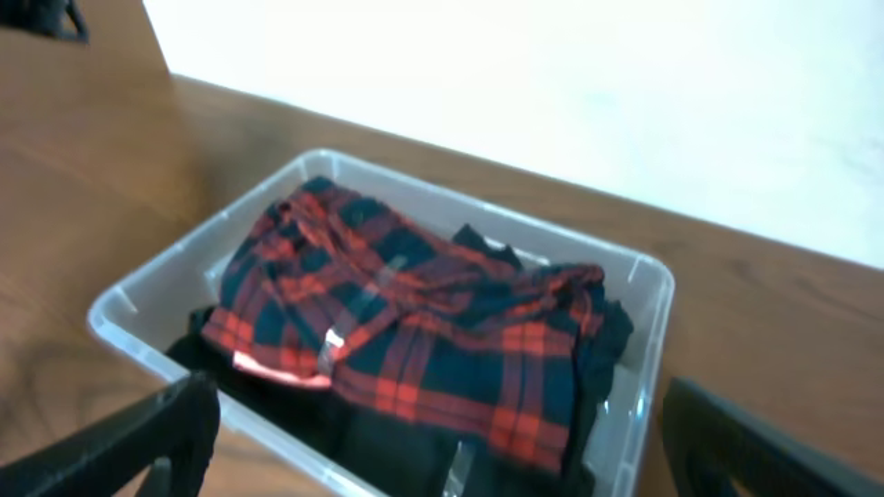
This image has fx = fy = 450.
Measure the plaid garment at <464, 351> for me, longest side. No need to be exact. 28 centimeters.
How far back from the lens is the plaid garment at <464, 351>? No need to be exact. 31 centimeters.
